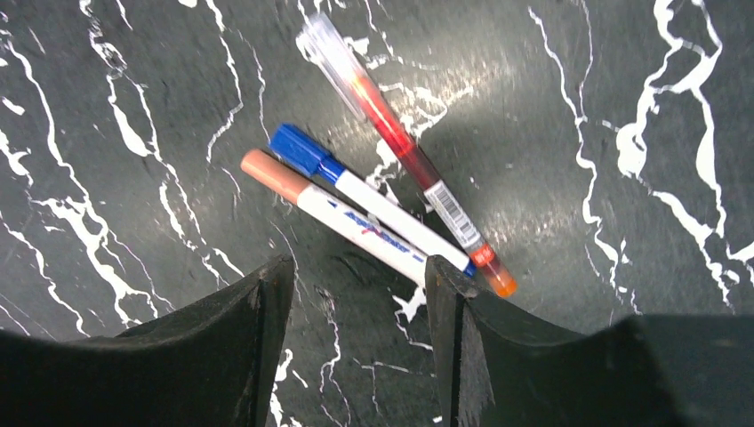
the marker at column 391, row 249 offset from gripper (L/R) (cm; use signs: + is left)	-1.4
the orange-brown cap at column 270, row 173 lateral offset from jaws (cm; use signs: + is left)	3.9
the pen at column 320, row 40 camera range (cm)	15.7
